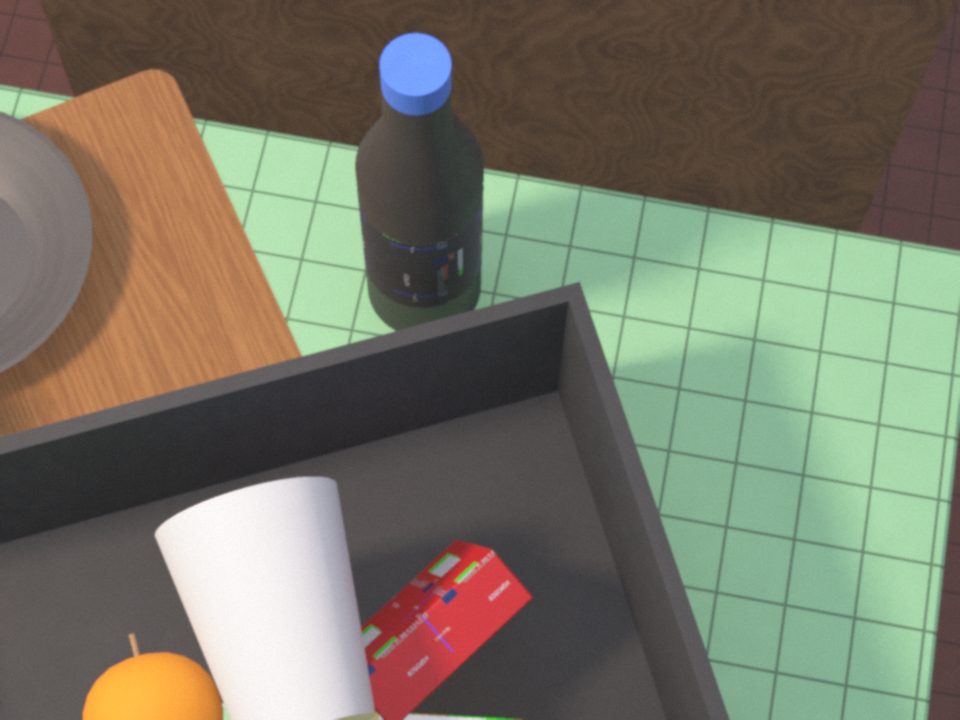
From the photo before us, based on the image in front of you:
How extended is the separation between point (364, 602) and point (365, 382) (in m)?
0.119

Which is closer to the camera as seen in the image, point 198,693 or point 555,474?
point 198,693

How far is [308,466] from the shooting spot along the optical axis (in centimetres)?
103.7

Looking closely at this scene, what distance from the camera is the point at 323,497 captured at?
896 millimetres

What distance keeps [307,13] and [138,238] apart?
552mm

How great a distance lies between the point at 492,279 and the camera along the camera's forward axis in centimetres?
108.0

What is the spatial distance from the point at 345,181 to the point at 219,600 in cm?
30.4

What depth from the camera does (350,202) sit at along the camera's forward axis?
1096 millimetres

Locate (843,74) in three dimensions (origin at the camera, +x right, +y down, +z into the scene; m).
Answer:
(0.272, -0.213, 1.532)

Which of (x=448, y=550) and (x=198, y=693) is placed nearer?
(x=198, y=693)

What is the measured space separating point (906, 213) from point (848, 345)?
3.509 feet

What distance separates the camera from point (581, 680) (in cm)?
99.8

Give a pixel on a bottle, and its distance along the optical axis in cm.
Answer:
(420, 192), 92.5 cm

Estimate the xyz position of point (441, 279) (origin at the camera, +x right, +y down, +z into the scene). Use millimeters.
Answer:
(-19, -39, 1002)

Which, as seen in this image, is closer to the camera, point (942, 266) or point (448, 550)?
point (448, 550)

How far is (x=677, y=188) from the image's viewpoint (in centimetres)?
175.2

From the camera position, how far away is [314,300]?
1075mm

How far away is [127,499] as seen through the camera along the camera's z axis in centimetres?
101.5
